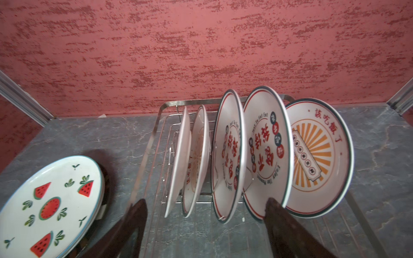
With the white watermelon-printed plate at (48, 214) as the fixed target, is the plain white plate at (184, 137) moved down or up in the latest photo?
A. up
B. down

B.

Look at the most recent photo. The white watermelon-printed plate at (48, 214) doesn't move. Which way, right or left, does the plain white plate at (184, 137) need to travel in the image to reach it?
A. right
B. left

B.

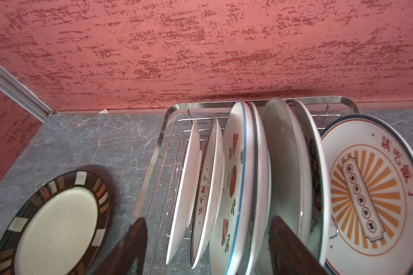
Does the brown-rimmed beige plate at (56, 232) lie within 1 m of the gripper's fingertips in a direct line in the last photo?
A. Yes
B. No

A.

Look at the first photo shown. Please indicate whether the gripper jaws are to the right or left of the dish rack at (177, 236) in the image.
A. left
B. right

B.

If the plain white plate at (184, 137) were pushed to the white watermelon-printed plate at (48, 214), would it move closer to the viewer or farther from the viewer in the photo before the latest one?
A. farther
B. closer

A.

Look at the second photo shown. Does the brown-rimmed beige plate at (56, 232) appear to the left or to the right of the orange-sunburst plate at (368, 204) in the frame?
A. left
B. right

A.

